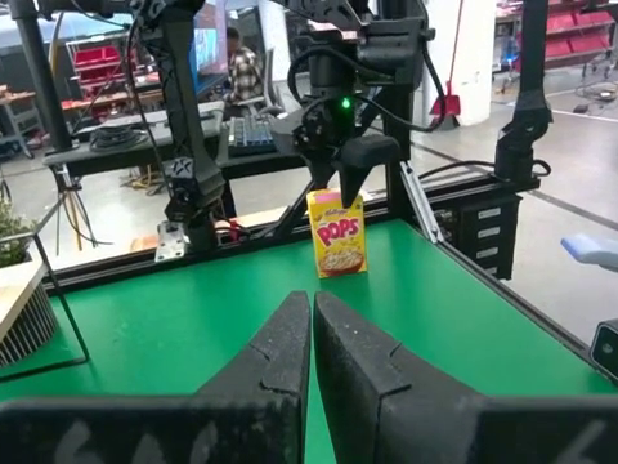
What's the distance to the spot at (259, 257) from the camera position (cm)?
Approx. 70.3 cm.
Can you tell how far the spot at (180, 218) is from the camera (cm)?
Approx. 67.0 cm.
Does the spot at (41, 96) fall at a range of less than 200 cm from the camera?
Yes.
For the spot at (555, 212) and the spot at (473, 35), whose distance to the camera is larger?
The spot at (473, 35).
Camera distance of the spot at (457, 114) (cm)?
Approx. 472.2 cm.
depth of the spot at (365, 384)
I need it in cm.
Approx. 6.4 cm.
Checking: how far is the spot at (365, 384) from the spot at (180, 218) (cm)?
Approx. 64.6 cm.
